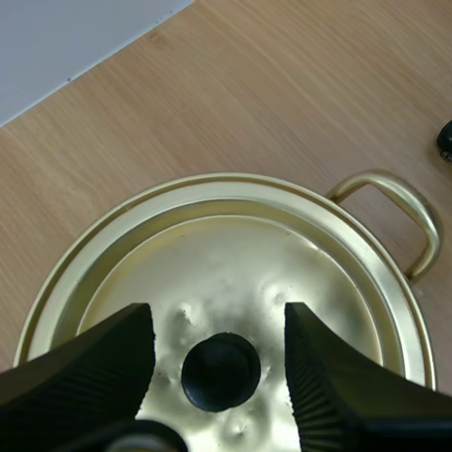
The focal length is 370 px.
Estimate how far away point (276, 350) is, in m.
0.153
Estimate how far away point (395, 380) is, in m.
0.067
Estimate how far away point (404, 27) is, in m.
0.286
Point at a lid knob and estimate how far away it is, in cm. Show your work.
Position in the image: (221, 369)
Endpoints: (204, 340), (237, 405)
Apparent size = sqrt((237 - 204)**2 + (405 - 340)**2) = 73 px
Real size ~ 2.6 cm
Depth = focal length * real size / apparent size = 370 * 2.6 / 73 = 13.2 cm
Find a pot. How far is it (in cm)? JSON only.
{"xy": [400, 282], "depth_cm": 15.9}
